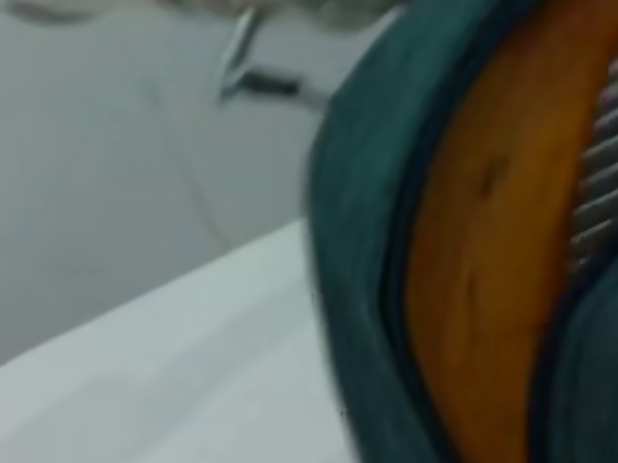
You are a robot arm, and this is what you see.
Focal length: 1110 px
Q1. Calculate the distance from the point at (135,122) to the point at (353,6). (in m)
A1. As the crow flies, the point at (135,122) to the point at (353,6) is 1.06 metres.

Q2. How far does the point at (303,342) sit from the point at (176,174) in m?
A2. The distance separating the point at (176,174) and the point at (303,342) is roughly 0.88 metres.

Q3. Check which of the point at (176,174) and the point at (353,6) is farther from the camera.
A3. For the point at (176,174) versus the point at (353,6), the deeper object is the point at (176,174).

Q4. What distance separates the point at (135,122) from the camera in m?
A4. The depth at the point at (135,122) is 1.40 metres.

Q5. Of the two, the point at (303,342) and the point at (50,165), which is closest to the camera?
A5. Weighing the point at (303,342) against the point at (50,165) for camera distance, the nearer is the point at (303,342).

